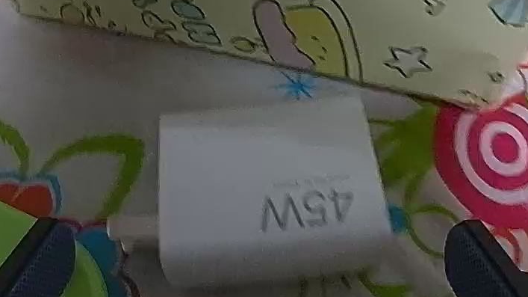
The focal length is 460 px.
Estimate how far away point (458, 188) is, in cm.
13.3
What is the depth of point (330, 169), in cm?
11.1
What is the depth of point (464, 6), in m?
0.108
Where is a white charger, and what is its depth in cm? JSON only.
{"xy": [269, 202], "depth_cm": 10.7}
